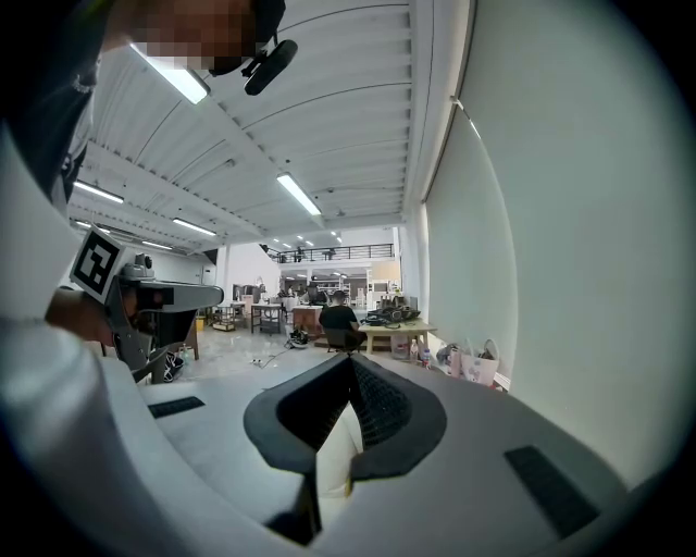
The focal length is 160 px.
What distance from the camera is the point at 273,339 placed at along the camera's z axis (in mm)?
3421

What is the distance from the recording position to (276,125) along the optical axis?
1349mm

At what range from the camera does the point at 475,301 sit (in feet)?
3.577

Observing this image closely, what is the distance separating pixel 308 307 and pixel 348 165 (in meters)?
2.940

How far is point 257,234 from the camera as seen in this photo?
4.161 m

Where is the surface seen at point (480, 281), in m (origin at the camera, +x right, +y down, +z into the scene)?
(0.966, 0.061, 1.030)

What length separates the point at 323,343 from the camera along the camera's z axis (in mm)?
3146

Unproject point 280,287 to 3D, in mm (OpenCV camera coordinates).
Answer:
(-2226, 477, 5092)

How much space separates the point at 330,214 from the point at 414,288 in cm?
241.7

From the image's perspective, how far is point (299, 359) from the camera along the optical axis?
2.443 metres

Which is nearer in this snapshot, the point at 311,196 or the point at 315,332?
the point at 311,196

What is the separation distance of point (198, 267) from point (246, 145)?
17.391 feet

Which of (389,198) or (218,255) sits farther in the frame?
(218,255)

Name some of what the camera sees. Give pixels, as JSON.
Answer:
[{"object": "white beanbag", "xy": [328, 462]}]

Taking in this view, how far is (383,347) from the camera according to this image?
287.9 cm

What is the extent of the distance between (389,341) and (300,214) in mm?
3303

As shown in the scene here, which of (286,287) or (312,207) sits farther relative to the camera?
(286,287)

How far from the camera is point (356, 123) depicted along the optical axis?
141.1 centimetres
